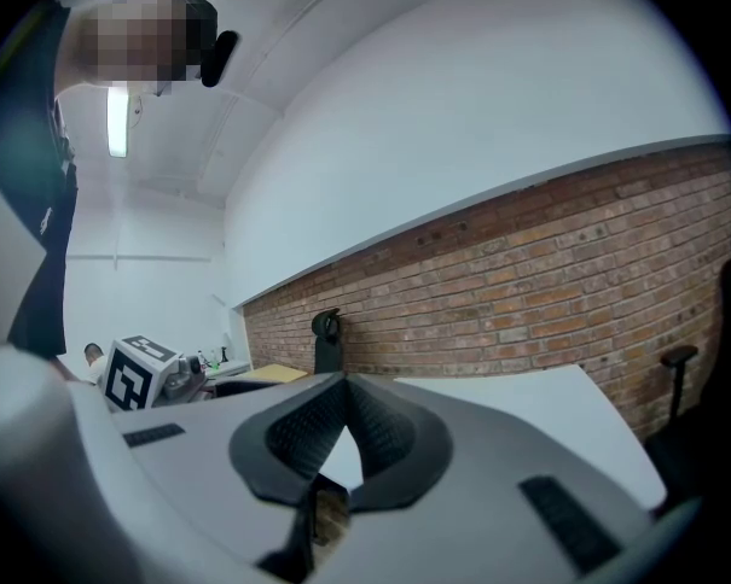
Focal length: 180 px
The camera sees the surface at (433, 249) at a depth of 75.2 centimeters.
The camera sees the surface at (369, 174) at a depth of 73.6 centimeters.
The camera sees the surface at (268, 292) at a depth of 156.8 centimeters.
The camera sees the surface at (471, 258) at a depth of 66.5 centimeters.
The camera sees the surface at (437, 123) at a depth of 54.1 centimeters.
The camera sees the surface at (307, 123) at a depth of 96.8 centimeters.
